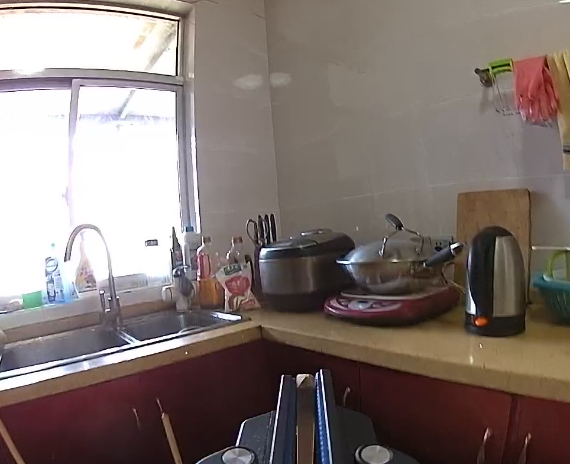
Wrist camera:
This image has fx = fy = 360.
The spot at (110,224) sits 1.40 m from the camera.
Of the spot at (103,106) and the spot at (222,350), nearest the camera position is the spot at (222,350).
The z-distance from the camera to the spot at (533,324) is 0.69 m.
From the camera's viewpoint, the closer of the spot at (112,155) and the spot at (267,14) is the spot at (112,155).
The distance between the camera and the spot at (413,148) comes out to 1.24 m.
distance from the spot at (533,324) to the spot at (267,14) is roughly 2.04 m
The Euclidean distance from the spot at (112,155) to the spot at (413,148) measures 1.22 m.
